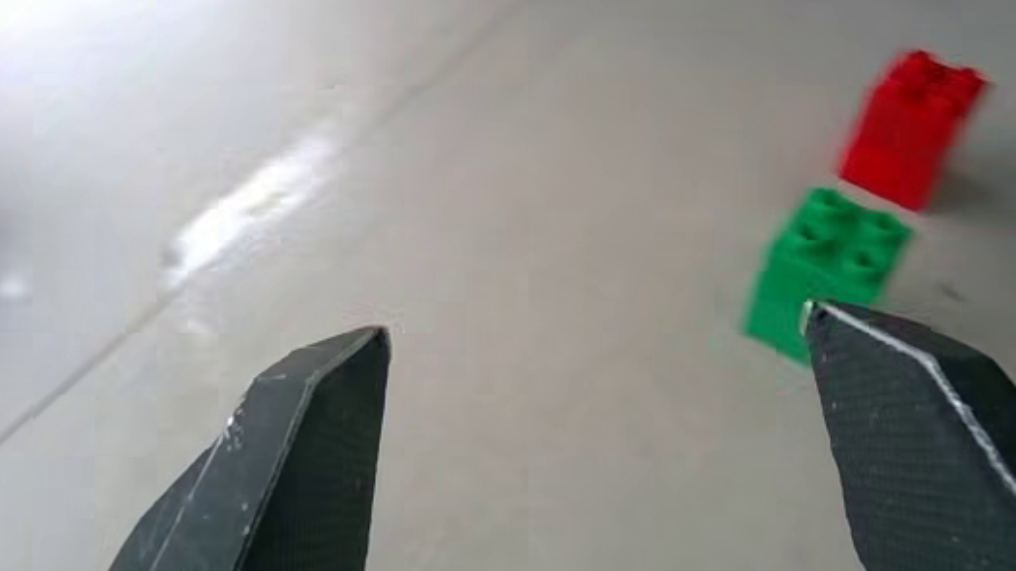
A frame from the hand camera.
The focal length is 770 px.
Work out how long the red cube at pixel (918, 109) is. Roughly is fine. 4 centimetres
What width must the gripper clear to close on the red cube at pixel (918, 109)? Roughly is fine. 3 centimetres
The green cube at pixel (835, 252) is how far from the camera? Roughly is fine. 20 centimetres
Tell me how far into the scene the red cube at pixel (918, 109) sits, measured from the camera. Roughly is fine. 23 centimetres
